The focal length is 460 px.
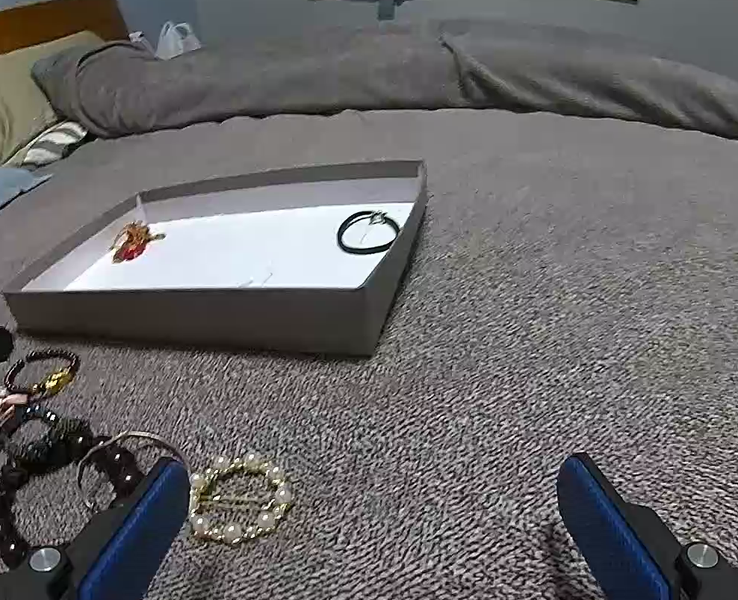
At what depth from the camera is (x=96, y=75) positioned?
96.7 centimetres

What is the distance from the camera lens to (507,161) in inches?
17.42

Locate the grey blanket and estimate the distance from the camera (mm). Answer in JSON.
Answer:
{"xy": [598, 294], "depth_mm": 230}

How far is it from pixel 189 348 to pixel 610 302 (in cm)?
22.6

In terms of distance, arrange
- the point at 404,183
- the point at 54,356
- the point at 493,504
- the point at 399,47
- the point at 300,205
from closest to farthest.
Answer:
the point at 493,504 → the point at 54,356 → the point at 404,183 → the point at 300,205 → the point at 399,47

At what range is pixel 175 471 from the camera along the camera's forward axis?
0.100 metres

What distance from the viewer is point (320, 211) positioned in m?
0.370

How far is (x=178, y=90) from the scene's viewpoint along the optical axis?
88.0cm

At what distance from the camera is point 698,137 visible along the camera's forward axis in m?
0.521

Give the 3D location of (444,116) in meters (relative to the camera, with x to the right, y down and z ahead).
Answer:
(0.111, -0.275, 0.644)

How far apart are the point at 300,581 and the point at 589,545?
0.082 meters

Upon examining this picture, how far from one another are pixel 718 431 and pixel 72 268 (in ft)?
1.492

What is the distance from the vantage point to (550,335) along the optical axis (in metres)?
0.207

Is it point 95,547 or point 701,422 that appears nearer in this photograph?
point 95,547

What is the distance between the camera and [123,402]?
0.201 metres

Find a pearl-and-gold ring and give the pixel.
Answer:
(240,499)

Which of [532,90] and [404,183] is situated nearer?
[404,183]

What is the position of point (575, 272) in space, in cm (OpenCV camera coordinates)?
(12.0, -1.8, 24.9)

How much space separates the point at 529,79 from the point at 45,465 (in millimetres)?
756
